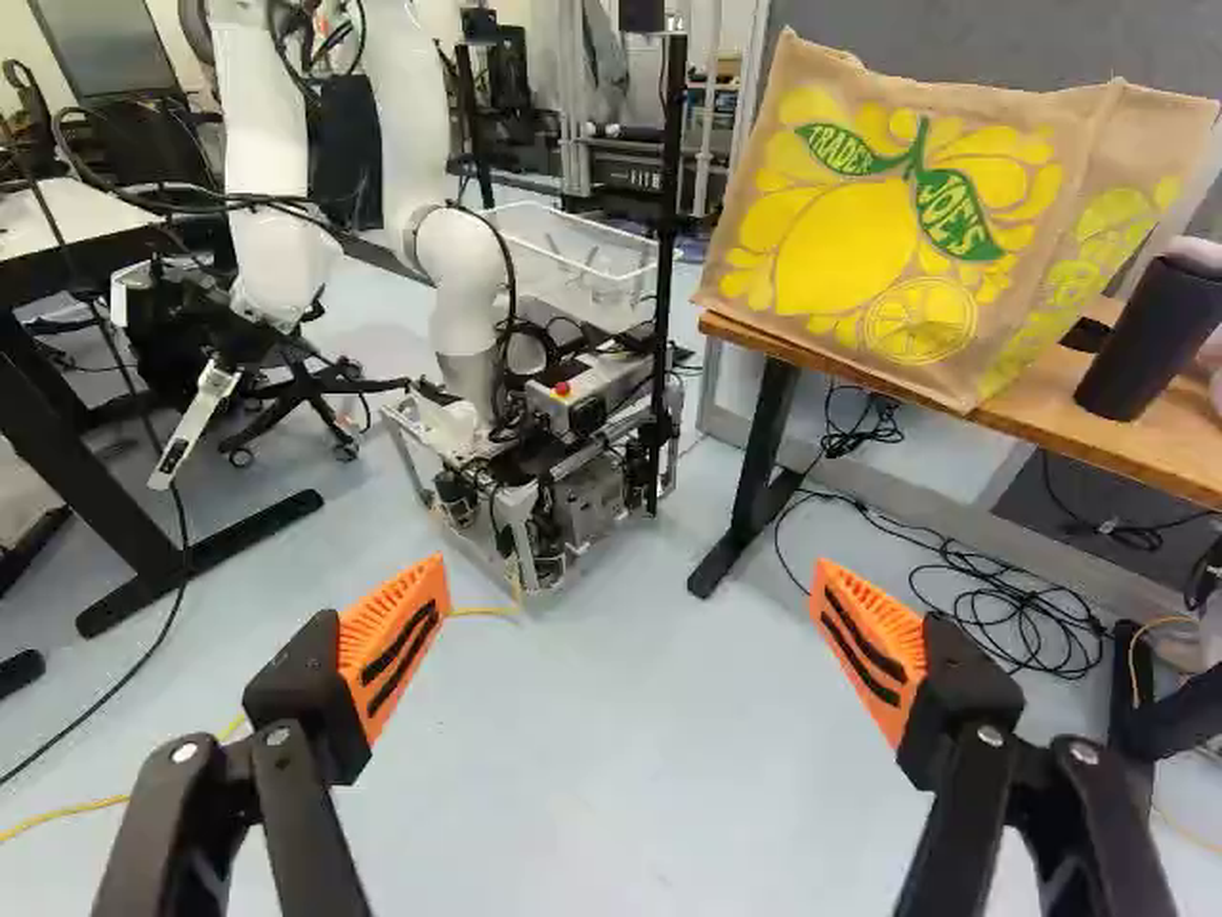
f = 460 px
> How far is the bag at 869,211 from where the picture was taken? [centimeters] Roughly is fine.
Approximately 58 cm.
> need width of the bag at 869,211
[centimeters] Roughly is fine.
Approximately 44 cm.
